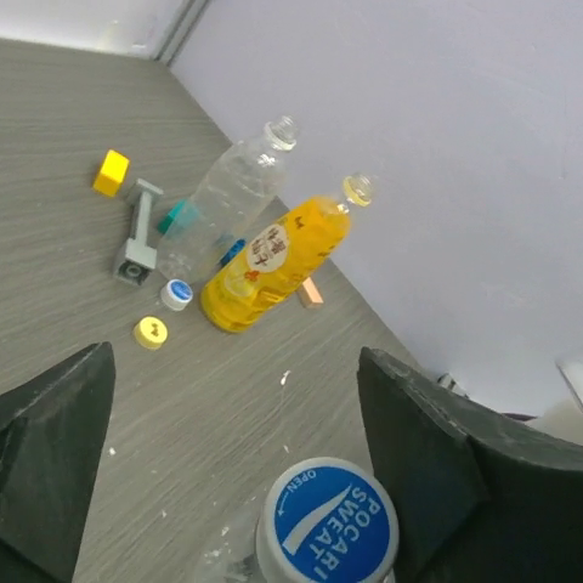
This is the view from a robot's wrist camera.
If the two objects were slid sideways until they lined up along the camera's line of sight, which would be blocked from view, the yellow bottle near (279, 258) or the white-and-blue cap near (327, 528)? The yellow bottle
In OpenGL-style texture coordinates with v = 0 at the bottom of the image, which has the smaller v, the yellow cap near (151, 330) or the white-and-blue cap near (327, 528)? The white-and-blue cap
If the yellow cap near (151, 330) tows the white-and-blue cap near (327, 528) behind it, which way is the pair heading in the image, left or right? Left
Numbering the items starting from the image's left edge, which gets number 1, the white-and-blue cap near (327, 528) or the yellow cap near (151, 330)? The yellow cap
